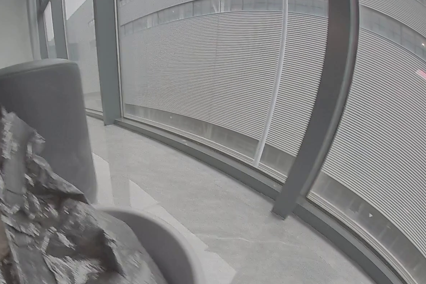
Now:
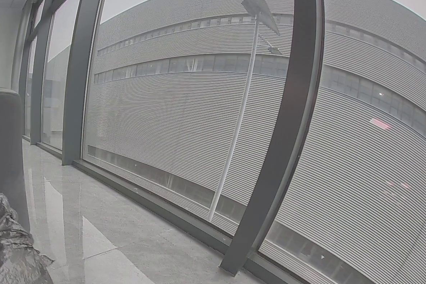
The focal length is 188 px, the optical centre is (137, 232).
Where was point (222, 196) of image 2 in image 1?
[267, 145]
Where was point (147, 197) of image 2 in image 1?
[195, 148]
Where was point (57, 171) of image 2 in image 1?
[100, 133]
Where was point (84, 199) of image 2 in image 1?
[135, 155]
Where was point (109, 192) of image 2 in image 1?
[157, 146]
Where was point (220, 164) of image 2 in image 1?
[263, 113]
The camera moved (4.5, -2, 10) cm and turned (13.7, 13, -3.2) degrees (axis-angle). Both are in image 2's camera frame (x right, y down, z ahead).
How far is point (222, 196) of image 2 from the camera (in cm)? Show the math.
Same point in image 1: (267, 145)
Lens distortion: too large to triangulate
Depth ≈ 66.9 cm
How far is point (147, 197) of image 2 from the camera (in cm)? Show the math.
Same point in image 1: (195, 148)
Lens distortion: too large to triangulate
Depth ≈ 89.3 cm
